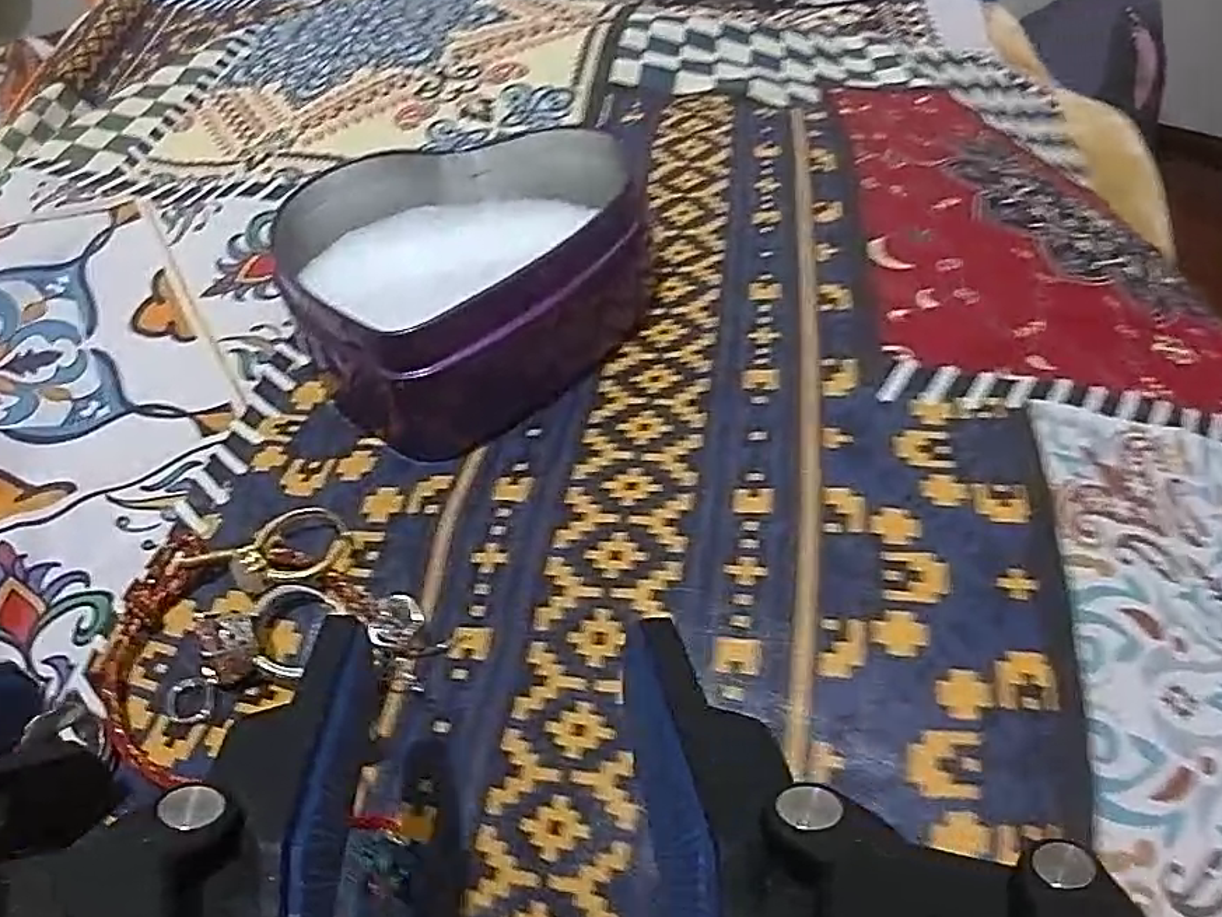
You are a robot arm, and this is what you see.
To grasp the purple box @ (x=455, y=381), the gripper must open about 88 millimeters.
Checking the purple box @ (x=455, y=381) against the patchwork bedspread @ (x=960, y=500), the farther from the camera turns out to be the purple box.
